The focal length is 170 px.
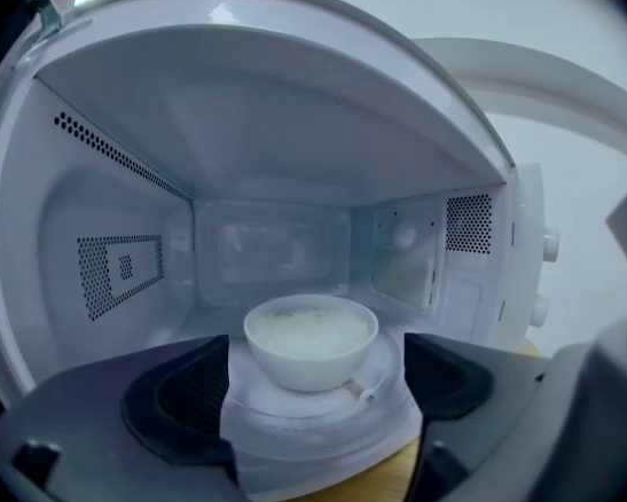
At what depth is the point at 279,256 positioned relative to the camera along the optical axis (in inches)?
12.59

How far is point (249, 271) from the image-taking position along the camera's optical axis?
0.303 metres

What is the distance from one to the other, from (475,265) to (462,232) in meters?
0.037

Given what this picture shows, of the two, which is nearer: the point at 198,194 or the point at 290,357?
the point at 290,357

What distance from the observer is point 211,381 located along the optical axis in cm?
7.5

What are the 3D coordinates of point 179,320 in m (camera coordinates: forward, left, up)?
(0.186, 0.175, -0.089)

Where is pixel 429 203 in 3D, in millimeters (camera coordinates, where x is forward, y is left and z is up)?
(179, -139, 58)

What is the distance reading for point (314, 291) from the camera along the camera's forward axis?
0.339 metres

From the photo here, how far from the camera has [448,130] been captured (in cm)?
6.1

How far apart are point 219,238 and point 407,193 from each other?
0.293 metres

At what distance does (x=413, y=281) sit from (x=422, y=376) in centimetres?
15.0

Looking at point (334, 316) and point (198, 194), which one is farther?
point (198, 194)

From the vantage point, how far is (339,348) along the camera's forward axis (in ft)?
0.350

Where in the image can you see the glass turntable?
[302,418]

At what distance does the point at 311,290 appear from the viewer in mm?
341

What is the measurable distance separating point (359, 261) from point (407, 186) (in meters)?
0.179

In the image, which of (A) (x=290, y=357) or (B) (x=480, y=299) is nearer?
(A) (x=290, y=357)

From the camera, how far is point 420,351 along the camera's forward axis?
0.261 feet
